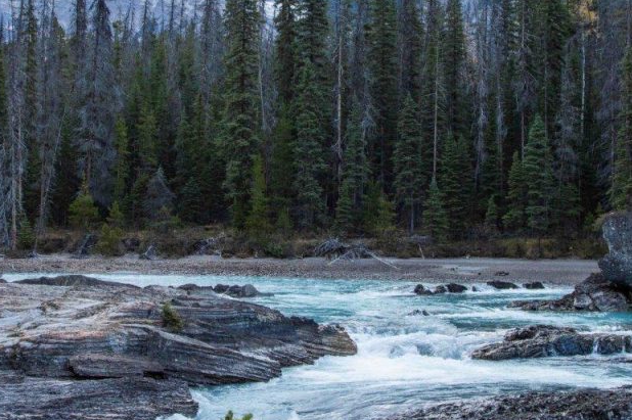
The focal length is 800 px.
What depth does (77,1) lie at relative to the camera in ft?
218

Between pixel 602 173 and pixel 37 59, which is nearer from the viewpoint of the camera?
pixel 602 173

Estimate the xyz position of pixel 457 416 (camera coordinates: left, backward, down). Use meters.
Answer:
(-2.18, -12.68, 3.18)

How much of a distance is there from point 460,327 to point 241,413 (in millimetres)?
10855

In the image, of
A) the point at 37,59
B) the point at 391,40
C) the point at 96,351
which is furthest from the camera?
the point at 37,59

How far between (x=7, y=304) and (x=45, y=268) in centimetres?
2169

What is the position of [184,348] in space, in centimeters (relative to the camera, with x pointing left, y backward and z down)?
(263, -1609, 277)

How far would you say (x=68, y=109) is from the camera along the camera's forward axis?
213ft

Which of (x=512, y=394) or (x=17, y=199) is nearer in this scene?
(x=512, y=394)

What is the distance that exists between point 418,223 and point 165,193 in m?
17.7

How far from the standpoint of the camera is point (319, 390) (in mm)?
15634

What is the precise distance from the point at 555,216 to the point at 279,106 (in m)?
20.0

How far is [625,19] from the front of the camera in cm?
5051

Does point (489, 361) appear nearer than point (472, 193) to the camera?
Yes

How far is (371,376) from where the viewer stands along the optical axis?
55.8 ft

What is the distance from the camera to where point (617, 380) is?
16002 millimetres

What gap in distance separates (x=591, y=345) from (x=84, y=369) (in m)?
11.8

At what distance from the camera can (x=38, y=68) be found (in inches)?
2701

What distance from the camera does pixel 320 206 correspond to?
50.9 meters

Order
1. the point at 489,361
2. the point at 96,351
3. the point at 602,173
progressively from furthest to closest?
the point at 602,173
the point at 489,361
the point at 96,351

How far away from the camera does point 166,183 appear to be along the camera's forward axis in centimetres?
5761

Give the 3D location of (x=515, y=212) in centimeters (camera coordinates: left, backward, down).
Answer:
(-1150, -4685, 9)

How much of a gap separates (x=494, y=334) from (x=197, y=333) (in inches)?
319
